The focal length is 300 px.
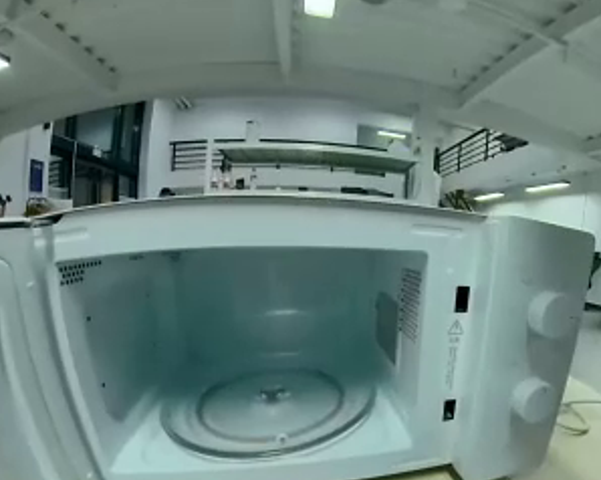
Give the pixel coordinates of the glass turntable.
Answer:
(267, 408)

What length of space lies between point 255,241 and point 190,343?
1.080 ft

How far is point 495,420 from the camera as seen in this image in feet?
0.596

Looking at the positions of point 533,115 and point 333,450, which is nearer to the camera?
point 333,450

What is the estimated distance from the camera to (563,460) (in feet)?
0.624

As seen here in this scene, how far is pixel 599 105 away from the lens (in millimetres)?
2535

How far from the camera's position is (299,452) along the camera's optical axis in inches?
9.31

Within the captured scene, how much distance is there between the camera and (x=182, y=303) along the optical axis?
1.568 feet

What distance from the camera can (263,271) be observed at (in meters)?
0.485

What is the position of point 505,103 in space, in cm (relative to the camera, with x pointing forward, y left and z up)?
(337.4, -232.4, 191.4)

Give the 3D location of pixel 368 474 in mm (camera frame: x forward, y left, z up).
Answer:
(219, -47, -209)

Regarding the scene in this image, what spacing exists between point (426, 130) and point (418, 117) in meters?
0.170

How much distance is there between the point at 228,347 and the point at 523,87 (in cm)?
396.6

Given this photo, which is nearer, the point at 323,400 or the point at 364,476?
the point at 364,476

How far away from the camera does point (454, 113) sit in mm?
3537

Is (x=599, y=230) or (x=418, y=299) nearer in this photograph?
(x=418, y=299)

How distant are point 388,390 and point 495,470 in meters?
0.155

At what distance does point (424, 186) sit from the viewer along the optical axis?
3.249m
